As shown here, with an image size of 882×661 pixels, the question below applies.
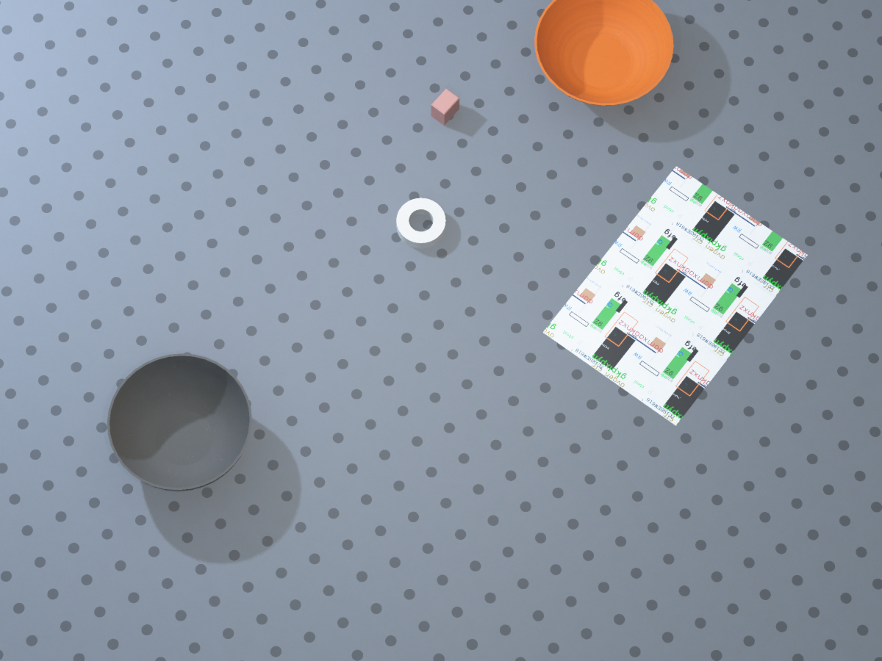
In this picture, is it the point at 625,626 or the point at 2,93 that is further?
the point at 2,93

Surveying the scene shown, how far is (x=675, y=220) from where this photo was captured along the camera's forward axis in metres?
3.32

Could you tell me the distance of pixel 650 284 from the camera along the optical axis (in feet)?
10.77

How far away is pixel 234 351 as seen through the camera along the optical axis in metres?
3.25

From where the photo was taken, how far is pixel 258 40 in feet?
11.18

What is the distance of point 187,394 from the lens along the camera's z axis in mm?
3209

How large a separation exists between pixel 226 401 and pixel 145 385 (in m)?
0.10

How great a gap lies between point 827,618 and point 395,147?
83.6cm

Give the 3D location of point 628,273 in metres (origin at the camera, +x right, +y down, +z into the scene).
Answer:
(0.243, -0.074, 3.288)

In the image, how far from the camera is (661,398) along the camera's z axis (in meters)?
3.23

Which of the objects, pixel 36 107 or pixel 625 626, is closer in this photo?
pixel 625 626

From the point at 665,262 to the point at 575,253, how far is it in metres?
0.12

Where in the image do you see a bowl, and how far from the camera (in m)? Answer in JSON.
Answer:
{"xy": [603, 48], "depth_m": 3.403}

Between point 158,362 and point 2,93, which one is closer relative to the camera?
point 158,362

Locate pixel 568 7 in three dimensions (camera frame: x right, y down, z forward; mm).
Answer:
(171, -433, 3391)

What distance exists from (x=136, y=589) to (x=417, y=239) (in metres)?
0.58

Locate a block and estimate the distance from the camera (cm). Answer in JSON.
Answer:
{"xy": [445, 106], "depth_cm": 333.5}

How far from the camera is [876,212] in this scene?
3.32m

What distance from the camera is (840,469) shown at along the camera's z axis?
3.19 m
